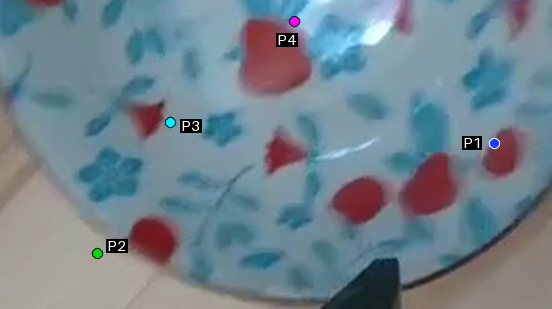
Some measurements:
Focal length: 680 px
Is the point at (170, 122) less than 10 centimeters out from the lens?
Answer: No
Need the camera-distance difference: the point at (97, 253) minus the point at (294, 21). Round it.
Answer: 5 centimeters
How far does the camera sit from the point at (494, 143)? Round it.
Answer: 13 centimeters
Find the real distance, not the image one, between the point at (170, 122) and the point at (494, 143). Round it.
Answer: 7 centimeters
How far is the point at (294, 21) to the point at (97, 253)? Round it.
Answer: 10 centimeters
